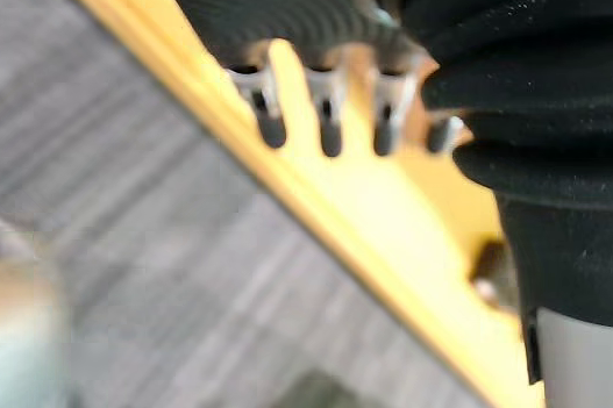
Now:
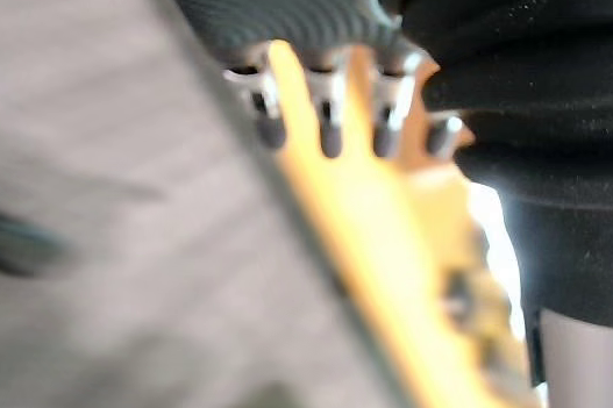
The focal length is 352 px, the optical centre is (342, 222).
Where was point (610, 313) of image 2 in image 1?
on the gripper
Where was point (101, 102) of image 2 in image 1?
[40, 130]
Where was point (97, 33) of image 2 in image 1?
[13, 42]
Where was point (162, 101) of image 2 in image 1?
[114, 108]
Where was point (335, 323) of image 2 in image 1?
[366, 308]
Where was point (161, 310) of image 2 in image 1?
[165, 341]
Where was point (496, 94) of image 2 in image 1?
on the gripper
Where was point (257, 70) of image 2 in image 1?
on the gripper
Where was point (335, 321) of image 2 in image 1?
[366, 305]
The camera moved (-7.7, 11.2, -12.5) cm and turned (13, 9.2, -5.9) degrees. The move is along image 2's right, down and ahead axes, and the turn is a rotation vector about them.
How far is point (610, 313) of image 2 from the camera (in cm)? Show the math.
Same point in image 1: it moves with the camera, so can't triangulate
Depth by eye ≈ 6.5 cm
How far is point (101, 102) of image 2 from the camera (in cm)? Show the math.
Same point in image 1: (40, 130)
Lens distortion: small
Corrected for the turn = (40, 130) rotated by (-13, -9.2, 5.9) degrees = (-47, 167)
Shift in x = -47 - 101 = -148 px
Pixels from centre = -47 - 342 = -389 px
Depth = (focal length × move right - pixels from centre × move ahead) / shift = (352 × (-7.7) - (-389) × (-12.5)) / (-148) = (-2710.4 - 4862.5) / (-148) = -7572.9 / (-148) = 51.2 cm
